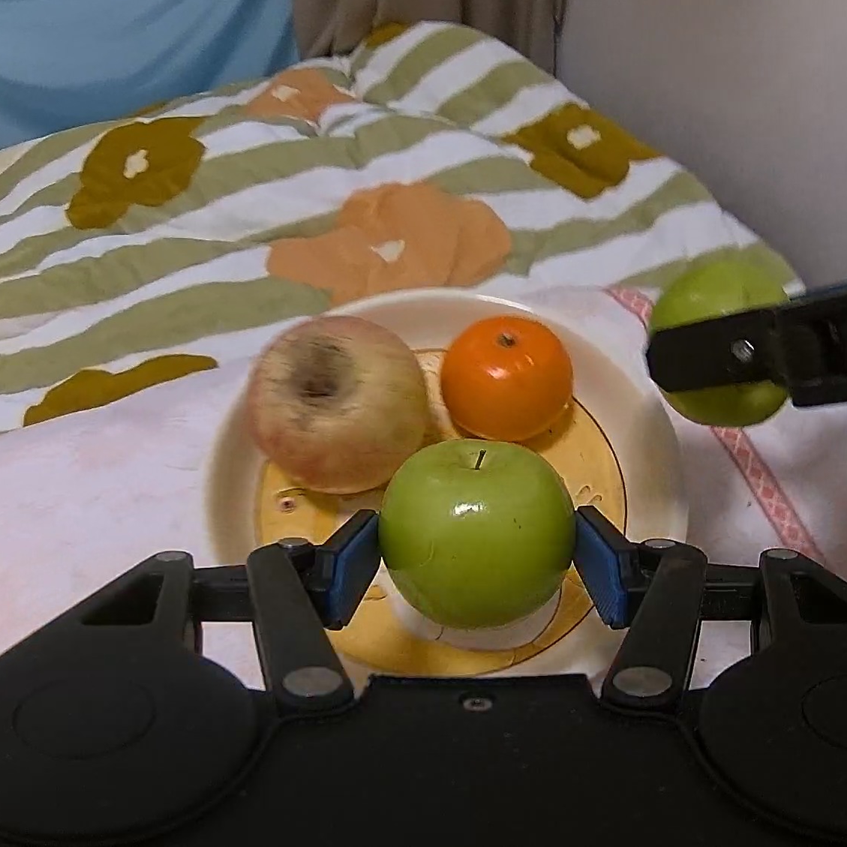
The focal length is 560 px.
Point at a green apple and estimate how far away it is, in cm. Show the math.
Location: (477, 521)
Opposite edges: (379, 533), (575, 533)
Size in pixels = 575 − 379 = 196 px
Real size ≈ 4.8 cm
Distance from the camera = focal length × real size ÷ size in pixels = 560 × 4.8 ÷ 196 = 13.7 cm
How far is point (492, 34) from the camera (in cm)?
117.2
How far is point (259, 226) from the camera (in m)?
0.65
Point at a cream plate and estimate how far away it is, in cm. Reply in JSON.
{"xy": [614, 450], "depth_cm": 25.2}
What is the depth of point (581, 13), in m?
1.07
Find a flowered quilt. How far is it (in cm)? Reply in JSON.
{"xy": [85, 267], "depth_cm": 59.2}
